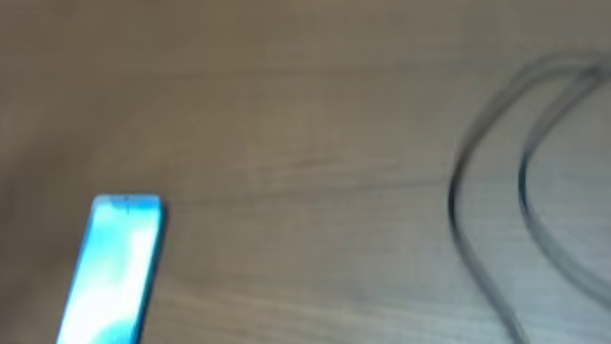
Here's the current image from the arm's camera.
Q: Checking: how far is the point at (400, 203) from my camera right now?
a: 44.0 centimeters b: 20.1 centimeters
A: a
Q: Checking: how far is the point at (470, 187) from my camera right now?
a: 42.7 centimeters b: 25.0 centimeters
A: a
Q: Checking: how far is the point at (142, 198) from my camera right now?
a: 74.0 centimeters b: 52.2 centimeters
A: b
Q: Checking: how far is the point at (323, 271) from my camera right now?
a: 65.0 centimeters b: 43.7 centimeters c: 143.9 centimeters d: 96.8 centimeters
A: b
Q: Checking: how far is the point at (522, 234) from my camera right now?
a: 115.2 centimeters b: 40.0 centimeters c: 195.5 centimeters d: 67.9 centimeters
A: b
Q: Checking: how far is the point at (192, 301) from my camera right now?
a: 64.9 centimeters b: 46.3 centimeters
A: b
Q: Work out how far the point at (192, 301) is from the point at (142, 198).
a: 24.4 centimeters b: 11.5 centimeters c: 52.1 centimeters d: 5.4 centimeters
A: b
